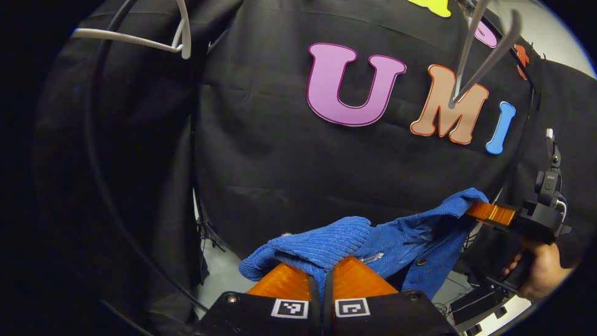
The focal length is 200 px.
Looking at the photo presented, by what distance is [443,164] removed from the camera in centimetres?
61.2

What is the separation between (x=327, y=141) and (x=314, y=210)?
12.35 inches

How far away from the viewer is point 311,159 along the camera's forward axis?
25.62 inches

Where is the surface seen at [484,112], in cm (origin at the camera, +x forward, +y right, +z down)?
(49.6, 74.1, -24.9)

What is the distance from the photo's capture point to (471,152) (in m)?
0.568

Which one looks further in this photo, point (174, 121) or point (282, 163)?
point (282, 163)

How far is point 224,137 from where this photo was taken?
2.014 ft

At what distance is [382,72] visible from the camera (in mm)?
500

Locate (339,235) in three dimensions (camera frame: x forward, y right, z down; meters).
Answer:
(0.119, 0.026, 0.050)

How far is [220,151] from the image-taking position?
0.636 m

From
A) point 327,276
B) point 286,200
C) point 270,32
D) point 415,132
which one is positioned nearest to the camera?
point 327,276

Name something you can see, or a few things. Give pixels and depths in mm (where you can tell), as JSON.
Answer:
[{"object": "small square black-and-white marker", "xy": [290, 308], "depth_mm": 65}, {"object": "black mount", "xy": [549, 180]}]

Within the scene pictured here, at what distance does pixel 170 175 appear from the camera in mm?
583

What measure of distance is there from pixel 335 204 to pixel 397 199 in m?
0.251

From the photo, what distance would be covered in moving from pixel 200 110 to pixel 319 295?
25.95 inches

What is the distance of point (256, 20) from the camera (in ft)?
1.432

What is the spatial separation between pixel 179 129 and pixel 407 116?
2.450 feet

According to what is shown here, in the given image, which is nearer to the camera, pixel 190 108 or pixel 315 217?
pixel 190 108
